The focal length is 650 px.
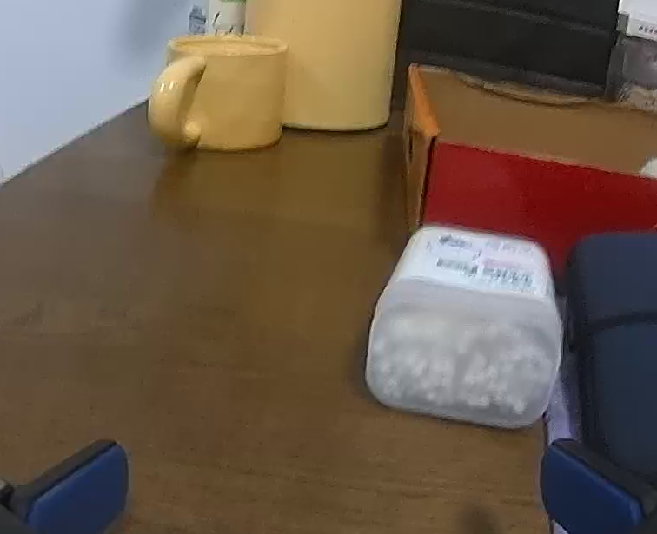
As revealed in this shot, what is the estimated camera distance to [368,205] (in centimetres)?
41.1

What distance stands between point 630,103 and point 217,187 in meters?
0.47

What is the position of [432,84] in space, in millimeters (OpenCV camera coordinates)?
(81, -144, 495)

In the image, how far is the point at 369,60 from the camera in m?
0.55

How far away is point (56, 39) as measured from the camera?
0.82 meters

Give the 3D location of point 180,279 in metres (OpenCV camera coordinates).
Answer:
(-0.070, 0.006, 0.303)

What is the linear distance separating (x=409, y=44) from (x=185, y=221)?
1.312 ft

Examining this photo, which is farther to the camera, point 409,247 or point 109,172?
point 109,172

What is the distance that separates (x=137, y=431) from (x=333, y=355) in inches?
3.36

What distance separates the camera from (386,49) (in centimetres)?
55.8

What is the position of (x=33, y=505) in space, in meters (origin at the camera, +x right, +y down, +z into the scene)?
(-0.049, 0.039, 0.095)

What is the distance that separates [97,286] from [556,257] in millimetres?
222

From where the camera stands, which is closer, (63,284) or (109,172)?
(63,284)

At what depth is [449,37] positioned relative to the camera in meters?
0.65

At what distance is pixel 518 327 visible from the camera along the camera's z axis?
21.3 cm

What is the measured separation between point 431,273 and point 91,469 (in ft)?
0.48

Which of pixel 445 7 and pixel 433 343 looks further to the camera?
pixel 445 7

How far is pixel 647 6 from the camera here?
0.69 meters

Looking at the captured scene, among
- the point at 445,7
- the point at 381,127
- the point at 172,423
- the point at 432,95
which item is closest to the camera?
the point at 172,423

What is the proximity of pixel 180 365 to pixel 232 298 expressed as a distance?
56 millimetres

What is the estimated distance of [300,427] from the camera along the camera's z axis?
0.711ft

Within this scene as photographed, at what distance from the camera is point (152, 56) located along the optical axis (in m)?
0.82

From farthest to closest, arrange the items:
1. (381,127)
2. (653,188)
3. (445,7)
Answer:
(445,7) → (381,127) → (653,188)
